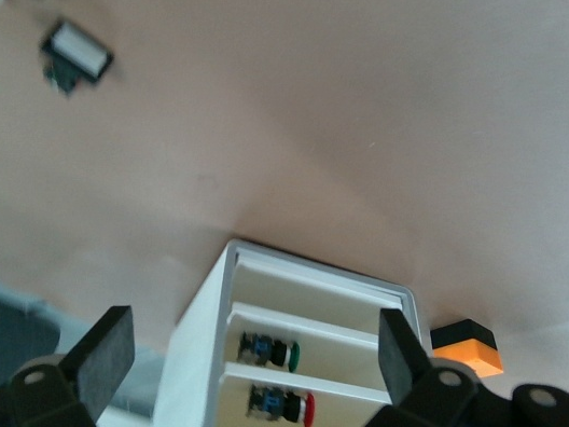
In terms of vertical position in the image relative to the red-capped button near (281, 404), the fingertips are further up.
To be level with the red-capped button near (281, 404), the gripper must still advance 30 centimeters.
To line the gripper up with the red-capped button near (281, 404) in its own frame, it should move 1 centimeter right and 24 centimeters down.
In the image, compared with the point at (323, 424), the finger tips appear higher.
